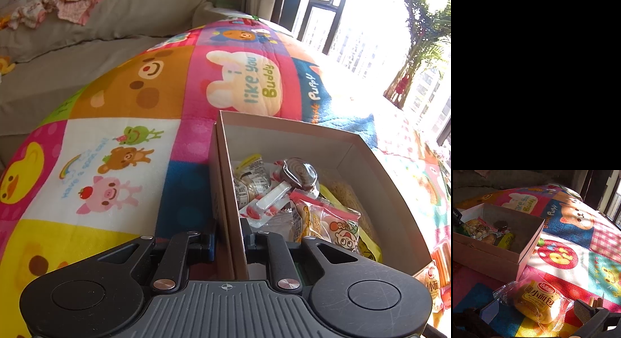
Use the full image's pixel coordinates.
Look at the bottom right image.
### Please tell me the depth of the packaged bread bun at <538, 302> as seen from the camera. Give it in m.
0.160 m.

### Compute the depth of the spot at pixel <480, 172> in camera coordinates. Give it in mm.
1229 mm.

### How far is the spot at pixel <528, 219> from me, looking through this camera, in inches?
14.7 in.

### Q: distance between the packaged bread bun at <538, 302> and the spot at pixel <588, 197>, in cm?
130.4 cm.

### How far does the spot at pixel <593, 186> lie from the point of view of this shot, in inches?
43.8 in.

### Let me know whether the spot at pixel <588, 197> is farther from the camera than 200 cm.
No.

